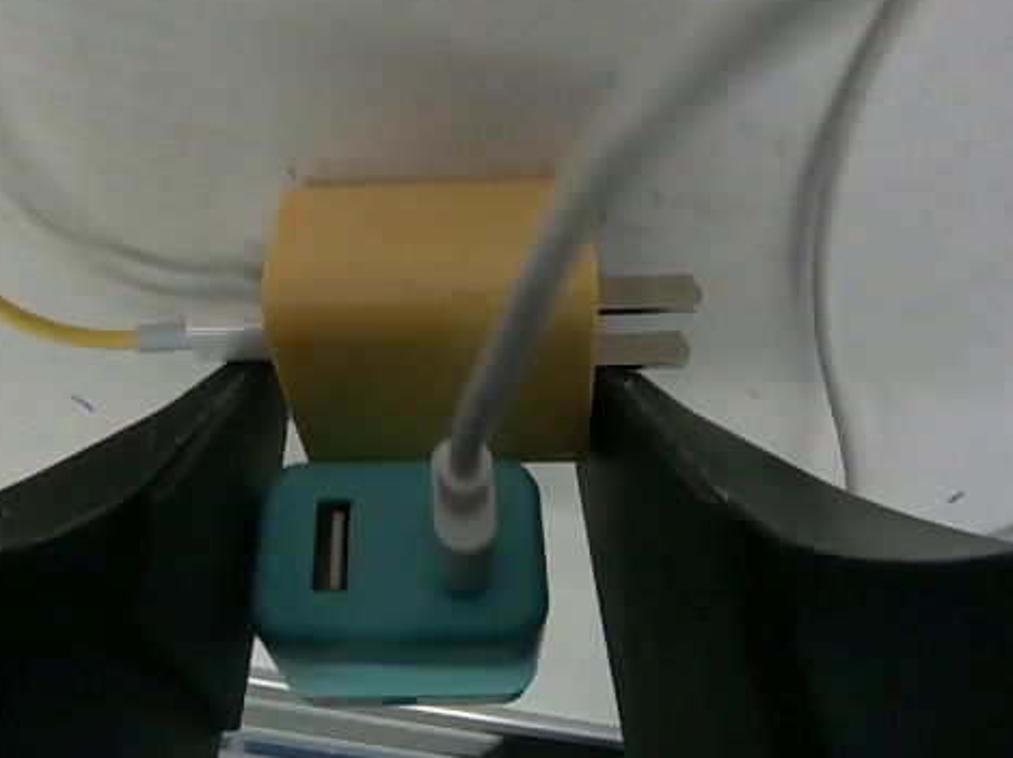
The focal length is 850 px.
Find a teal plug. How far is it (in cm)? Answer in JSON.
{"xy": [361, 623], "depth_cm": 10.6}
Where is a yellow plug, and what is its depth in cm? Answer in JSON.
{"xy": [389, 277], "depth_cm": 10.8}
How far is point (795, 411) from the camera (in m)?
0.158
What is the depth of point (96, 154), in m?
0.122
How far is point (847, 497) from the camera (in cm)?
8.1
